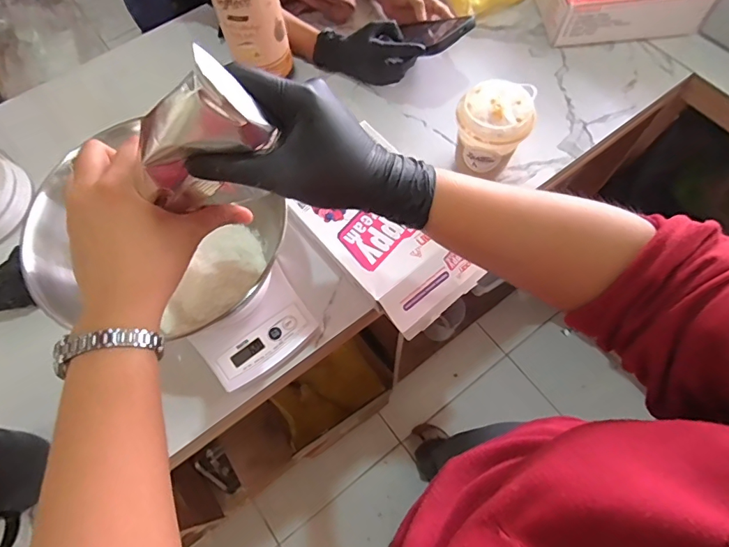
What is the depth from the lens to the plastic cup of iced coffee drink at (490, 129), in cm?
55.3
